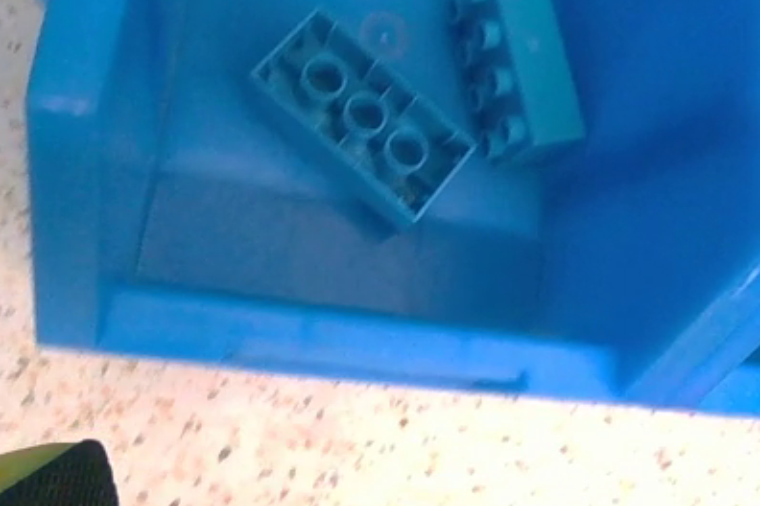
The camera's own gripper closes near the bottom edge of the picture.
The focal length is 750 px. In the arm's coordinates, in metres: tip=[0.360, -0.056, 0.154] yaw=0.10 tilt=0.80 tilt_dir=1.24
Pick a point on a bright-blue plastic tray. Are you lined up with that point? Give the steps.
Bright-blue plastic tray: pixel (325, 338)
Where the gripper would land if lowered vertically: (282, 431)
Offset right in the picture ≈ -0.001 m
Offset up in the picture ≈ 0.023 m
Picture right, in the arm's axes = (cos(yaw), sin(yaw)) = (cos(0.10), sin(0.10)) = (0.995, 0.100)
Picture up, in the arm's axes = (-sin(yaw), cos(yaw)) = (-0.100, 0.995)
Move = offset right × picture right + offset up × picture up = -0.001 × (0.995, 0.100) + 0.023 × (-0.100, 0.995) = (-0.003, 0.023) m
Goal = tip + move = (0.360, -0.056) + (-0.003, 0.023) = (0.357, -0.033) m
Length of the move = √((-0.003)² + 0.023²) = 0.023 m
Lined up (within 0.02 m)? 0.023 ≥ 0.02, so no
